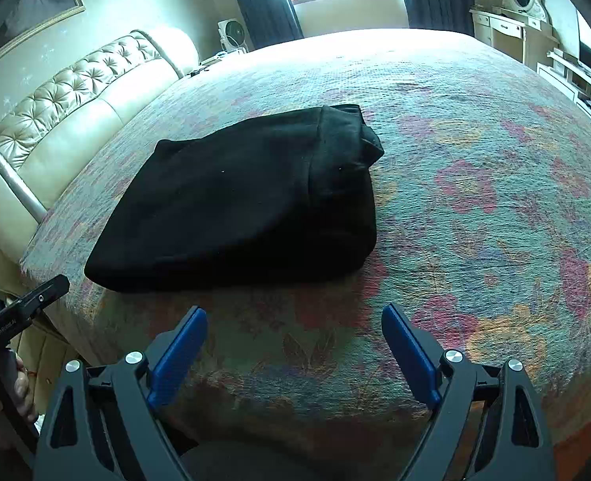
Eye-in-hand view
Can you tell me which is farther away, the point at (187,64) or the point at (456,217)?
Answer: the point at (187,64)
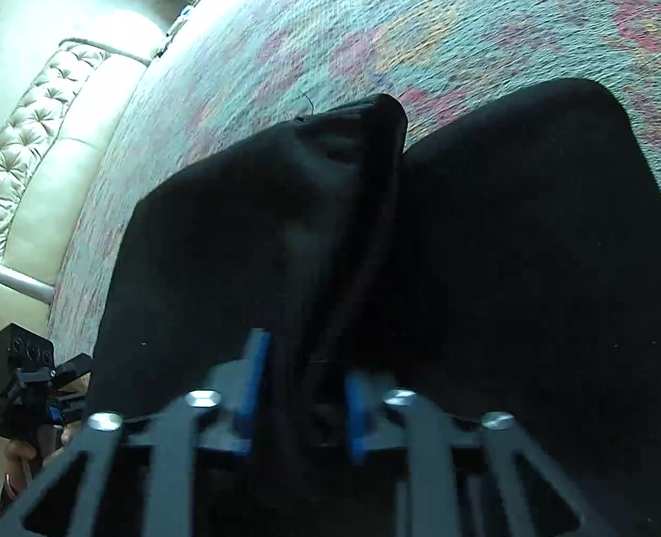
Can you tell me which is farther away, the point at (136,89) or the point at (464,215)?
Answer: the point at (136,89)
